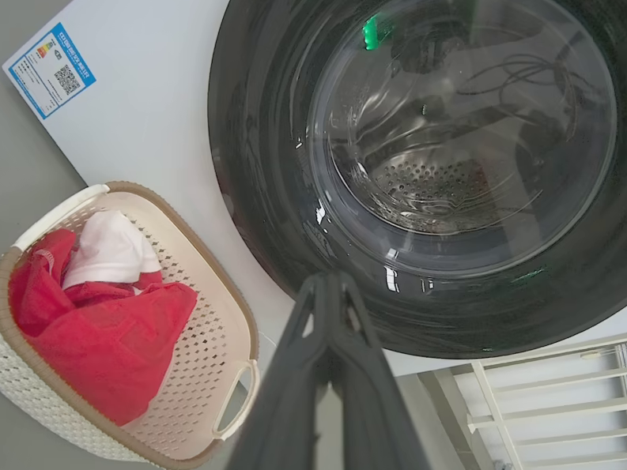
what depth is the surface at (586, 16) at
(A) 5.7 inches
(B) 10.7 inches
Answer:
(B) 10.7 inches
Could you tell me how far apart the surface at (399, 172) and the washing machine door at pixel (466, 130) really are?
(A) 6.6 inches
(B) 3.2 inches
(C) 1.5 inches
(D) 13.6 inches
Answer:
(B) 3.2 inches
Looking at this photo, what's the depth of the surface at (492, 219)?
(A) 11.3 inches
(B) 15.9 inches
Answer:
(B) 15.9 inches
